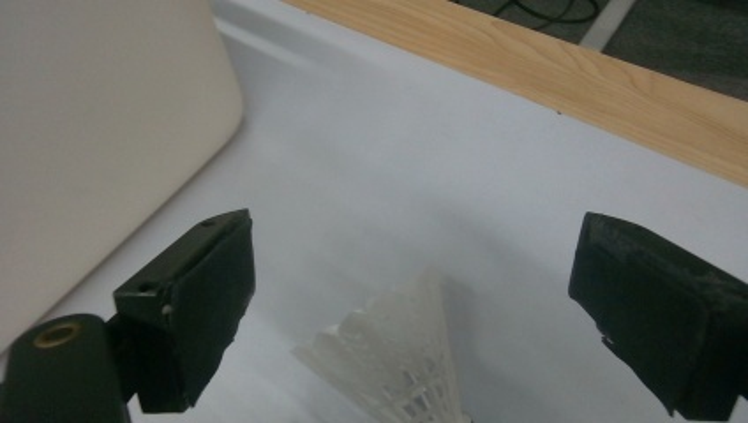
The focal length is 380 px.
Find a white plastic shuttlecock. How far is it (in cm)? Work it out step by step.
Pixel: (380, 356)
Endpoints: (317, 373), (449, 347)
Apparent size = √((449 - 317)² + (373 - 347)²) = 135 px
Real size ≈ 6.0 cm
Distance = focal length · real size / apparent size = 380 · 6.0 / 135 = 16.9 cm
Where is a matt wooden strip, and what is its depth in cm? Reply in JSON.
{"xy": [681, 118], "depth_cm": 25.8}
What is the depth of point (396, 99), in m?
0.249
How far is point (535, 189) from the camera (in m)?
0.211
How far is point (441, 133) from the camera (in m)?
0.234
